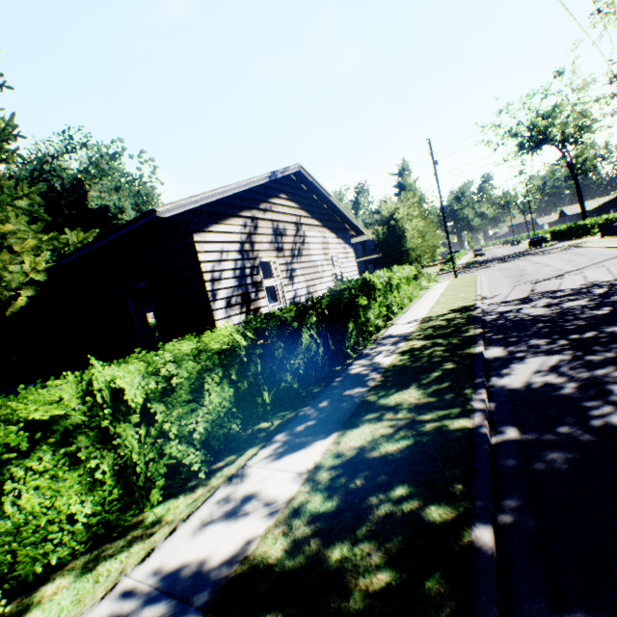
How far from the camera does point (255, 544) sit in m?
3.12

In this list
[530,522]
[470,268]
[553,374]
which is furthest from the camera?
[470,268]

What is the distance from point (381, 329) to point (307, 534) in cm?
1039

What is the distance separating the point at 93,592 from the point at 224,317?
5.14 meters

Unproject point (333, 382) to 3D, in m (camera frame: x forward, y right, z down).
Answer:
(7.44, 0.59, 1.78)

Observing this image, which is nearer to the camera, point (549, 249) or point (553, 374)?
point (553, 374)

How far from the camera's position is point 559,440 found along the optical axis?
3.76 meters

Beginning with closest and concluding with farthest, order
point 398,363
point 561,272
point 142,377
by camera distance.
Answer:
point 142,377 → point 398,363 → point 561,272

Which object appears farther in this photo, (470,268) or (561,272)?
(470,268)

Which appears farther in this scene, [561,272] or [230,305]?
[561,272]

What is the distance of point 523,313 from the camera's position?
33.0 feet

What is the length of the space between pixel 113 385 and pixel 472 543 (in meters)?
4.09

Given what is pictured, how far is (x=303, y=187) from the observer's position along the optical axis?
1219 cm

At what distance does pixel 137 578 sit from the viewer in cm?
304

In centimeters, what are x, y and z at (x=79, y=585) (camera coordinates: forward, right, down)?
(324, -241, 291)

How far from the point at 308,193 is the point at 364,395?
9.04 metres

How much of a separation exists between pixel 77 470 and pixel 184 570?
1.68m

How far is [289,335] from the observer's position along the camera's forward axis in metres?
6.98

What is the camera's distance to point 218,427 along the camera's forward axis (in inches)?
195

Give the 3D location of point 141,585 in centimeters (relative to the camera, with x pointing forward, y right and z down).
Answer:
(295, -160, 265)

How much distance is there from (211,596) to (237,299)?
19.8 ft

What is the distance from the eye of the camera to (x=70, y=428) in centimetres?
342

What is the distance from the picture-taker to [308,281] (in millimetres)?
11297
